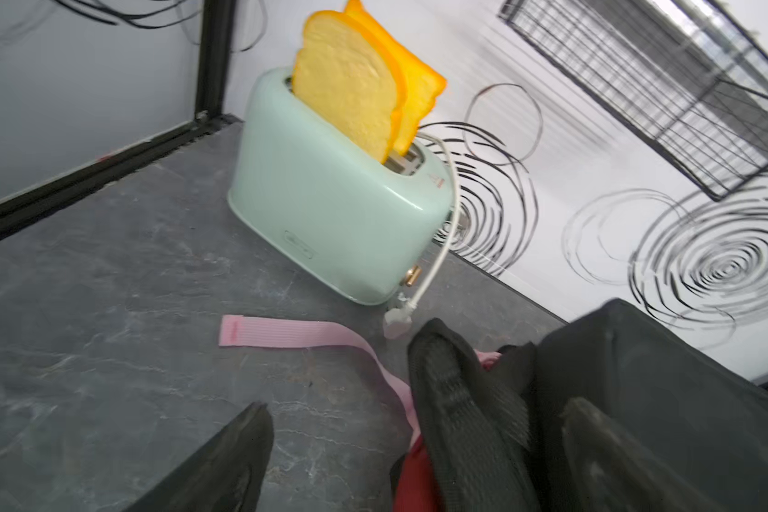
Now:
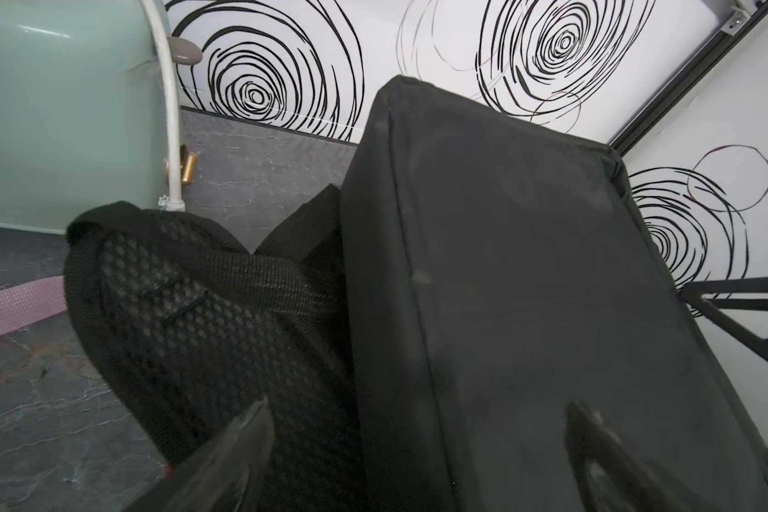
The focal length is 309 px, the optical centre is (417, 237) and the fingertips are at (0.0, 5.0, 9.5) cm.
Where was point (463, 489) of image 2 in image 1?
out of view
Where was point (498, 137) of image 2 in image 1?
[684, 365]
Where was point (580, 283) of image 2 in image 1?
out of view
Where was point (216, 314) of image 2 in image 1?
[471, 415]
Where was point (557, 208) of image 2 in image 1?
[729, 449]
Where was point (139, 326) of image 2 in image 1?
[439, 405]
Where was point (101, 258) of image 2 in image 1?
[427, 351]
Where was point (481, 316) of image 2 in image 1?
out of view
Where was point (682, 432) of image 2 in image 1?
out of view
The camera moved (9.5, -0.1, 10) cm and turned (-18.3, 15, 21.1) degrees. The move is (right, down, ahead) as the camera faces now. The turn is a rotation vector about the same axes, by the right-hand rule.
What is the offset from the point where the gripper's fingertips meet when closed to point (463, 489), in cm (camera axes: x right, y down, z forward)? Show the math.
Same point in image 1: out of view, so can't triangulate
Depth: about 10.6 cm
Right of the camera: about 1.6 cm
Down from the camera: about 8.1 cm
From the fingertips = (right, down, depth) - fingertips = (1.6, 8.1, 10.6) - (0.0, 5.0, 9.5) = (1.6, 3.1, 1.1) cm
Between the fingers? no
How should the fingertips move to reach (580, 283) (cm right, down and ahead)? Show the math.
Same point in image 1: out of view, so can't triangulate
Depth: about 20.8 cm
Right of the camera: about 11.0 cm
Down from the camera: about 2.9 cm
From the fingertips = (right, down, depth) - fingertips = (11.0, 2.9, 20.8) - (0.0, 5.0, 9.5) = (11.0, -2.1, 11.3) cm
Between the fingers? no
